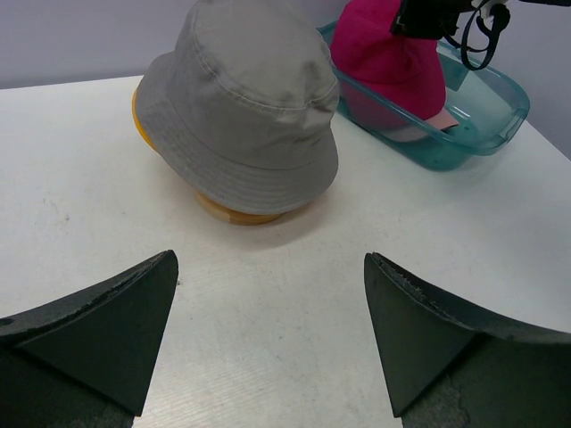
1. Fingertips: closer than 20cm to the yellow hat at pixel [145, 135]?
No
